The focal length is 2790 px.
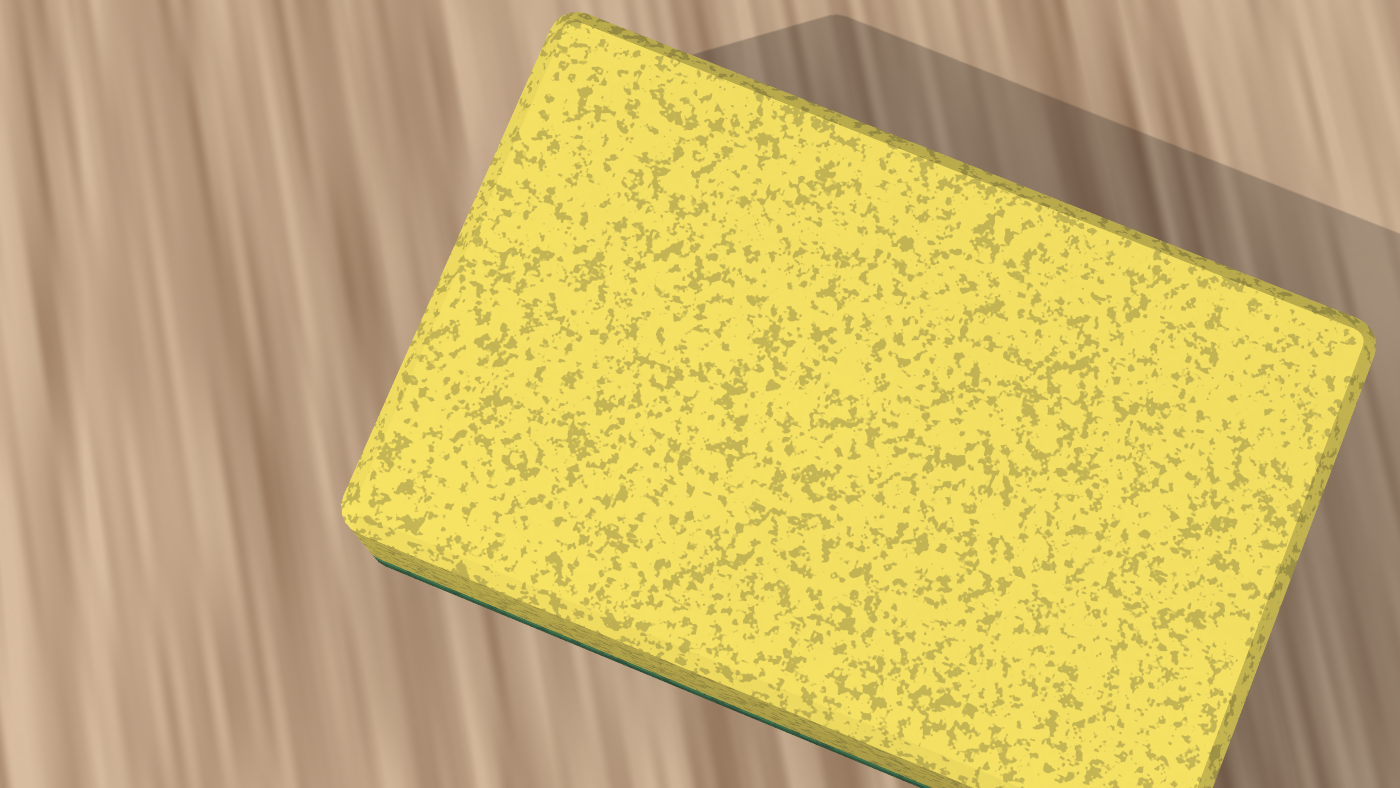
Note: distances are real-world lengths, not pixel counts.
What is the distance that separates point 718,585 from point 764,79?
3.19 inches

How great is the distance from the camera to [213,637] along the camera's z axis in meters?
0.366

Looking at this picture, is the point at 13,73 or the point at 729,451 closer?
the point at 729,451

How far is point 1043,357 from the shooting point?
34.0cm

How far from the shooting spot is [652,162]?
0.345 m

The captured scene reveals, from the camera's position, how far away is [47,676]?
0.365 meters

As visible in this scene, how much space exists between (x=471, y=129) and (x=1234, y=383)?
0.110 meters

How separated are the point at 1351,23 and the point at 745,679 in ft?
0.425

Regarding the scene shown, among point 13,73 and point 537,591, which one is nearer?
point 537,591

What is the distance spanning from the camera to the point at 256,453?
37.1cm

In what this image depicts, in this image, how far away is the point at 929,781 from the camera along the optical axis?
34.7 centimetres

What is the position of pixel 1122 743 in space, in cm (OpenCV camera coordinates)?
(5.0, 4.2, 33.1)

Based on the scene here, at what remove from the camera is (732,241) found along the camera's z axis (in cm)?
34.3

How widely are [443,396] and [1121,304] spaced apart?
0.084 metres

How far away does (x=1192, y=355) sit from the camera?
13.40 inches

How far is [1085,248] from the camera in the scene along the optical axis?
34.3 cm

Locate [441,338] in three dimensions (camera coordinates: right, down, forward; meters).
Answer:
(-0.032, -0.007, 0.341)

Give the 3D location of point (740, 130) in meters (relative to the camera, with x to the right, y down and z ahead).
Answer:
(0.005, -0.033, 0.346)

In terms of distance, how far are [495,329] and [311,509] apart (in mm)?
45

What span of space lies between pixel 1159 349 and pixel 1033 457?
0.021 metres

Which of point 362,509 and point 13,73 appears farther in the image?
point 13,73
